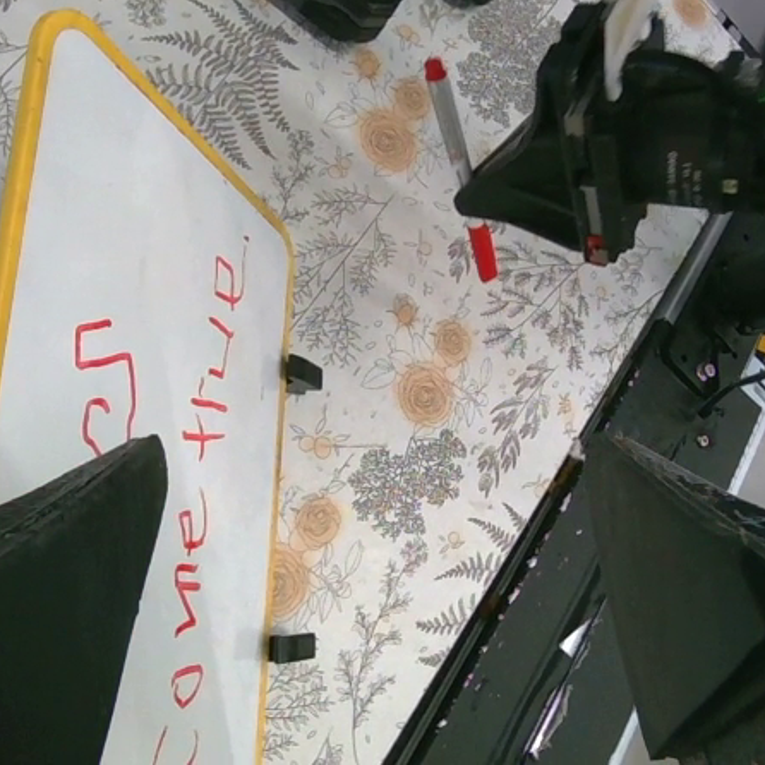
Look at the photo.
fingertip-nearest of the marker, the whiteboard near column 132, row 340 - The whiteboard.
